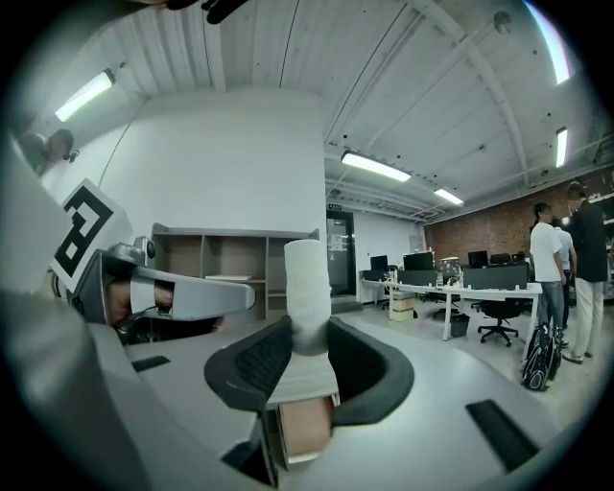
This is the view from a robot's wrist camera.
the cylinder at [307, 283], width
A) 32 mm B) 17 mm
A)
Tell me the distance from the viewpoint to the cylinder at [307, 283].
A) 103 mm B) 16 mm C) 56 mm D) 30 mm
A)
